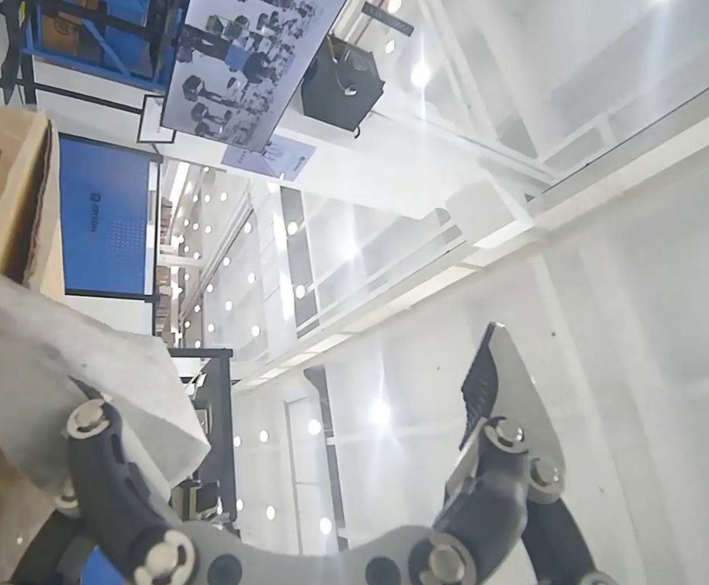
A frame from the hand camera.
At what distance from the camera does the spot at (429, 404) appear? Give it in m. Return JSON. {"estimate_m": 4.952}
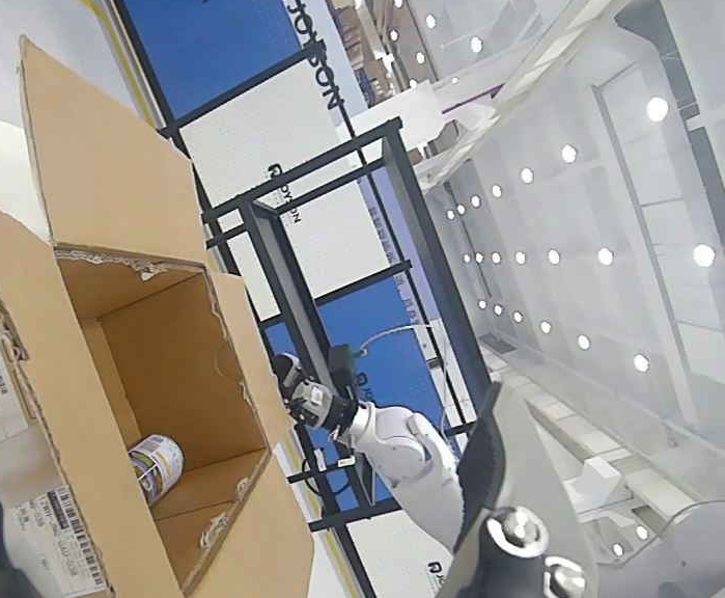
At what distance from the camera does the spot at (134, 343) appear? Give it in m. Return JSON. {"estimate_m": 0.568}
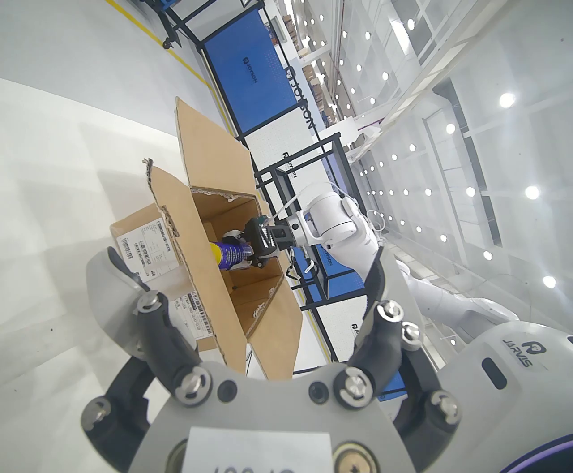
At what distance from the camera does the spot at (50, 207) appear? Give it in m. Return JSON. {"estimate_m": 0.262}
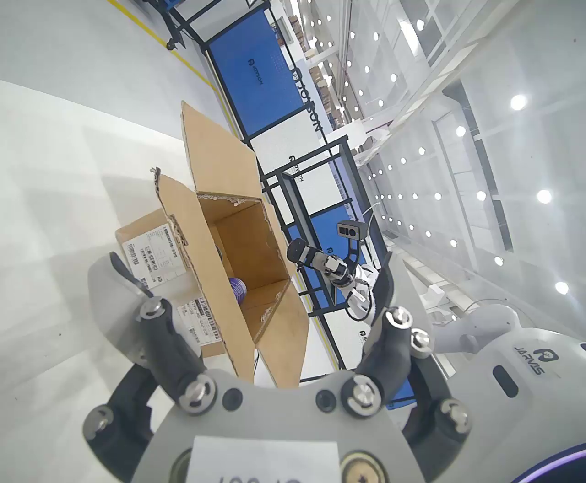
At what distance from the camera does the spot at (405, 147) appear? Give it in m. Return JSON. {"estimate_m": 5.344}
